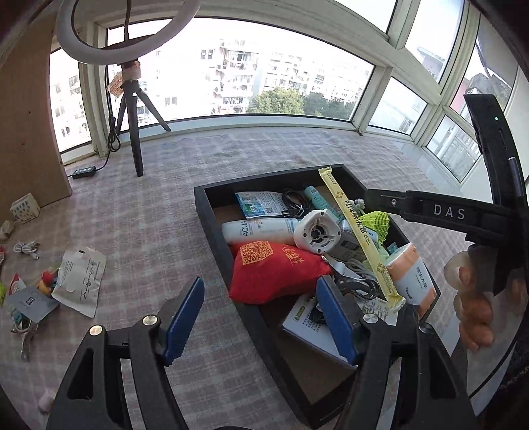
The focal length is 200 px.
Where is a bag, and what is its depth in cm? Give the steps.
Position in the image: (268, 271)
Edge pixels: (233, 272), (328, 274)
Size in pixels = √((328 − 233)² + (274 − 272)²) = 95 px
Physical size ≈ 9.9 cm
Depth = focal length × physical size ÷ size in pixels = 200 × 9.9 ÷ 95 = 20.8 cm
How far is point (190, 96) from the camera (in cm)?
41.4
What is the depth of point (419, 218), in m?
0.099
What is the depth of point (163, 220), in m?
0.293
